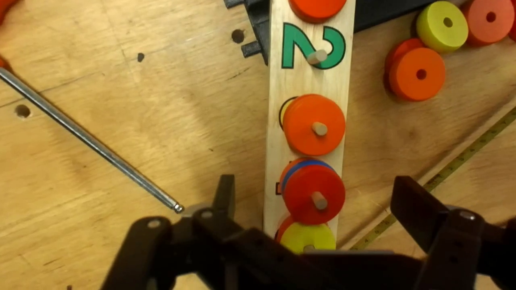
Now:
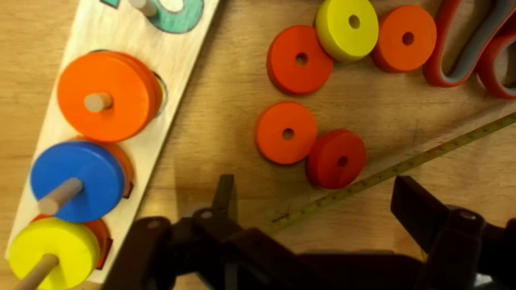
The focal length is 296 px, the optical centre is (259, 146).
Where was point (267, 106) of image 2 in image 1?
[395, 106]
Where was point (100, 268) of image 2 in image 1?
hidden
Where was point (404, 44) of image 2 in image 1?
[489, 22]
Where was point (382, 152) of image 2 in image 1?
[497, 109]
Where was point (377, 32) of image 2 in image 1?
[466, 21]
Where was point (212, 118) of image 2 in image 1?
[358, 129]
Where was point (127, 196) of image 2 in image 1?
hidden
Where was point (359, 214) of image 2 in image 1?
[494, 165]
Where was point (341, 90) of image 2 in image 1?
[448, 74]
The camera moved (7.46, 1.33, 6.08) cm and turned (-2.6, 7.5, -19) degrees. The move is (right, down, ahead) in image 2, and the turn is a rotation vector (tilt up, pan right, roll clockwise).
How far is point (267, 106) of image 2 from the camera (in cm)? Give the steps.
Match in image 1: (395, 106)
Lens distortion: small
Corrected for the turn = (395, 106) rotated by (2.6, -7.5, 19) degrees = (359, 133)
Parallax in x = 359 - 267 = 92 px
Pixels from centre = 359 - 259 = 100 px
Depth = (focal length * move right - pixels from centre * move ahead) / parallax = (296 * 7.46 - 100 * 6.08) / 92 = (2208.16 - 608) / 92 = 1600.16 / 92 = 17.4 cm
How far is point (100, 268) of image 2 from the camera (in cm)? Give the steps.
Match in image 1: hidden, so can't triangulate
Depth ~ 15.9 cm
